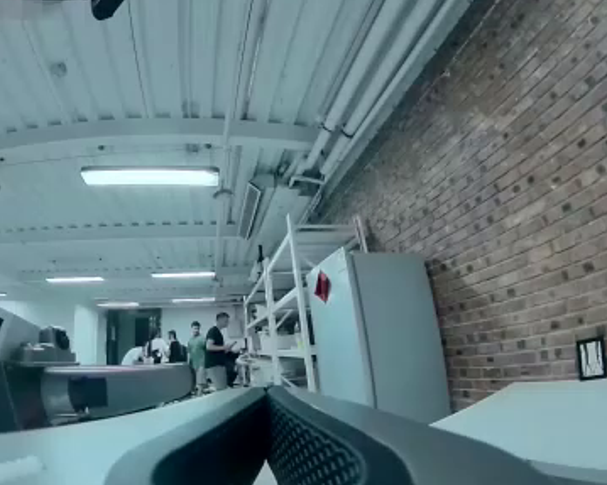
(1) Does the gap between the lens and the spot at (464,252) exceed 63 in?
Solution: No
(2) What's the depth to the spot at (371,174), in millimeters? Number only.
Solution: 2046
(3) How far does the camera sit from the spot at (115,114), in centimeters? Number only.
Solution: 164.6
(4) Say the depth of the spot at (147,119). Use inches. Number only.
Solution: 69.3
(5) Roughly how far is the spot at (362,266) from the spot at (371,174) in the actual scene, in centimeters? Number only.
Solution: 104.4
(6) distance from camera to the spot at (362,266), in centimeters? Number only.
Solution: 128.1
